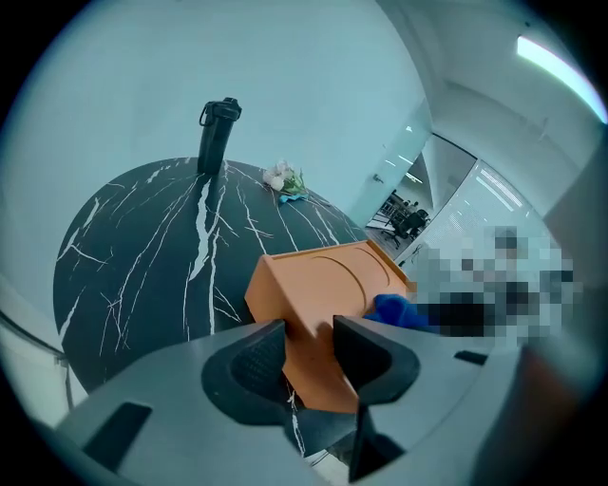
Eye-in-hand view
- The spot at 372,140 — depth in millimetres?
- About 1326 mm.
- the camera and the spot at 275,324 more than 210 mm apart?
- No.
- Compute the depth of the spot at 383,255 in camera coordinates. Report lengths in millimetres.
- About 261 mm.
